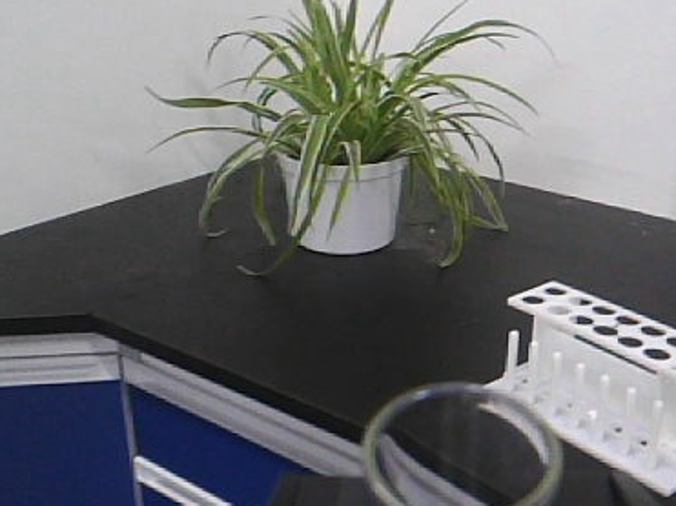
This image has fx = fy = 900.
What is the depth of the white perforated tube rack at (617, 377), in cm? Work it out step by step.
True span ≈ 13.1 cm
Edge pixels: (585, 449), (644, 318)
Apparent span = √((644 - 585)² + (449 - 318)²) = 144 px
Distance from the camera = focal length · true span / apparent span = 900 · 13.1 / 144 = 81.9 cm
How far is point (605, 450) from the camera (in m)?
0.790
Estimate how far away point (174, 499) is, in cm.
110.2
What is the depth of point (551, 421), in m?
0.809
